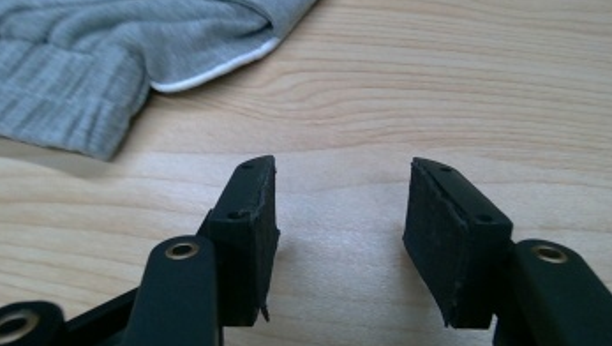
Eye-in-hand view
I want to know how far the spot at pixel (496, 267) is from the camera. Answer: around 0.069 meters
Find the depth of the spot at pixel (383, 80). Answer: around 0.148 meters
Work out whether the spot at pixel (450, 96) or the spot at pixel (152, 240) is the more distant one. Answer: the spot at pixel (450, 96)
